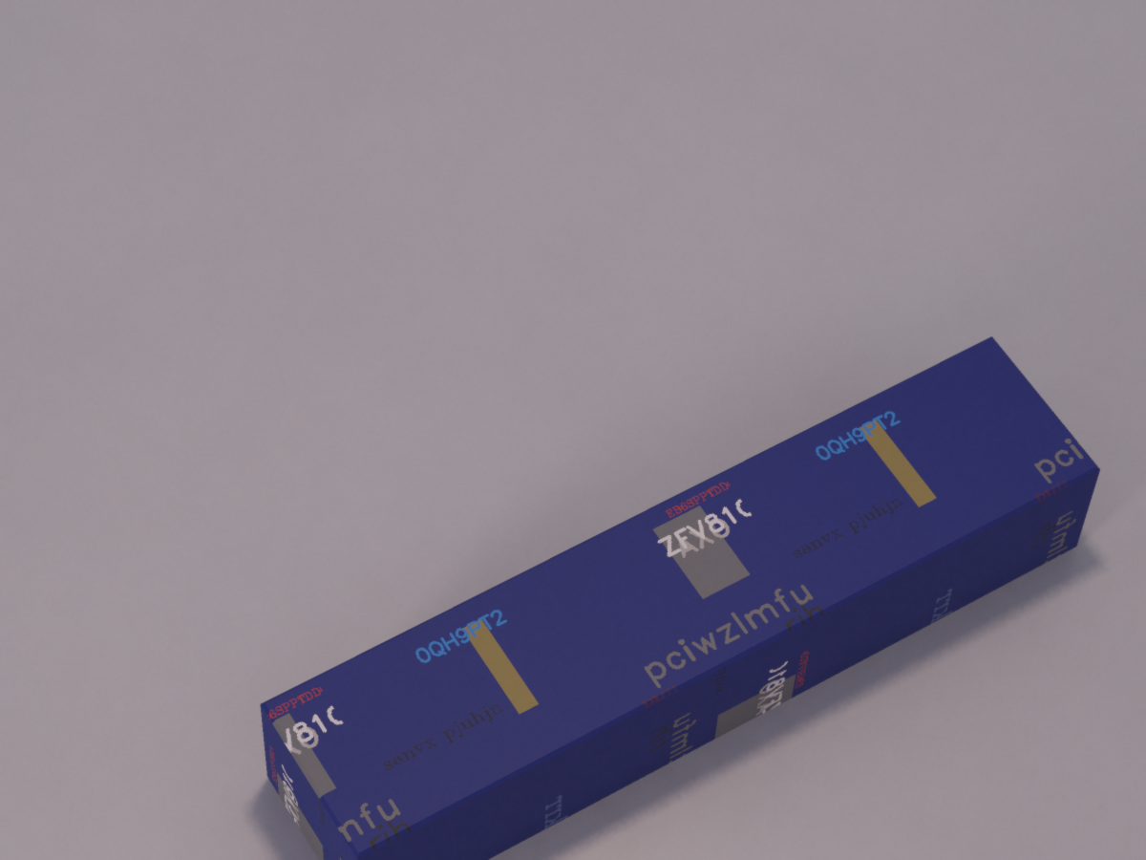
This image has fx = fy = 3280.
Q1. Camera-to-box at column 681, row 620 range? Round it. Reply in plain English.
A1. It's roughly 0.72 meters from the lens.

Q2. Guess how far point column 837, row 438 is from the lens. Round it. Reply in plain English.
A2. 0.75 meters from the camera.

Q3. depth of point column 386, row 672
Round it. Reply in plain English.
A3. Roughly 0.71 meters from the viewpoint.

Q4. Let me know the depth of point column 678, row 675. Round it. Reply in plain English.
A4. That's 0.71 meters.

